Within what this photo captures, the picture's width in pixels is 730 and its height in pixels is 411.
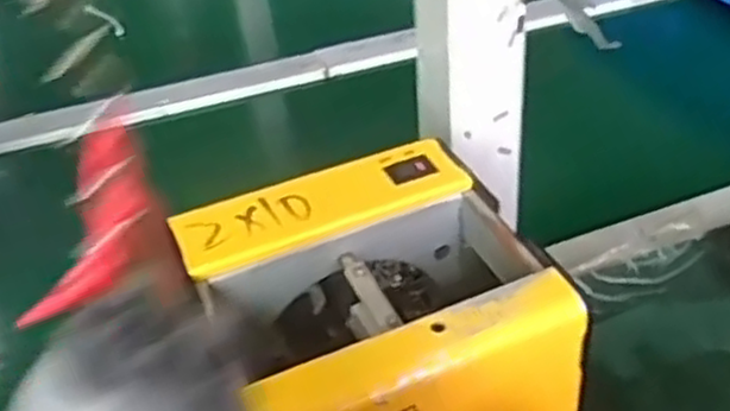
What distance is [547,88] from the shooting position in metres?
1.019

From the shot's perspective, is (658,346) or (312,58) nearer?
(658,346)

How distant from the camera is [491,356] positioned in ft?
0.952

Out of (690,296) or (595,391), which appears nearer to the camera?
(595,391)

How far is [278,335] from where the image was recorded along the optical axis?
0.372 metres

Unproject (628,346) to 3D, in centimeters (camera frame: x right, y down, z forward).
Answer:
(14.7, 7.8, 45.7)

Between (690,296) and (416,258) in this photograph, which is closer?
(416,258)

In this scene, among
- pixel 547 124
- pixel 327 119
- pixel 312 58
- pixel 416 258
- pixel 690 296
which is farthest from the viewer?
pixel 327 119

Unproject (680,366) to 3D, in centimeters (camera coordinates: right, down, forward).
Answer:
(17.4, 8.9, 45.1)

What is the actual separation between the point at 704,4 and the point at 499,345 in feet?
2.131

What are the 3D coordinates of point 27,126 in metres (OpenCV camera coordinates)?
(-0.290, -0.069, 0.755)

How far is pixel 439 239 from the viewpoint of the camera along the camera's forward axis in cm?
37.0

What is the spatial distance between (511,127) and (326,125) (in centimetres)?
81.8

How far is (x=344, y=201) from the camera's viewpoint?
0.351 meters

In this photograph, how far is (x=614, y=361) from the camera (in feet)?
1.471

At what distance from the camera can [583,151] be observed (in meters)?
1.021

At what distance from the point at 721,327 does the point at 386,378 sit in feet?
0.914

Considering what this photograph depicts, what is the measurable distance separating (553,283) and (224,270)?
0.125m

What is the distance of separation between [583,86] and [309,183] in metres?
0.699

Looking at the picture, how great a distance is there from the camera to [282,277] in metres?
0.340

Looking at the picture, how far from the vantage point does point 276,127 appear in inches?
48.07

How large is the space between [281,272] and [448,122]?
0.397ft

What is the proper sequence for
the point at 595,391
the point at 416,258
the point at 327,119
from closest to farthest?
1. the point at 416,258
2. the point at 595,391
3. the point at 327,119
